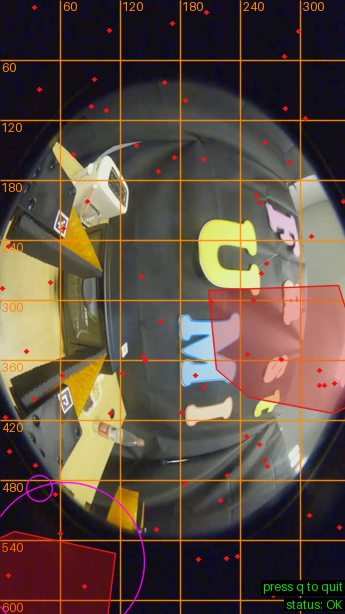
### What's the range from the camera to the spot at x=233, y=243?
Looks like 605 mm.

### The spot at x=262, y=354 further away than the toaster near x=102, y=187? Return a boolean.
True

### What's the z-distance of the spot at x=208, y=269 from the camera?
Roughly 622 mm from the viewpoint.

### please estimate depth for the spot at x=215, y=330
That's 660 mm.

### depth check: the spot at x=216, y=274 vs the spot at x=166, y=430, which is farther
The spot at x=166, y=430 is deeper.

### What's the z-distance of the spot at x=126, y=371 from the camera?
It's about 712 mm away.

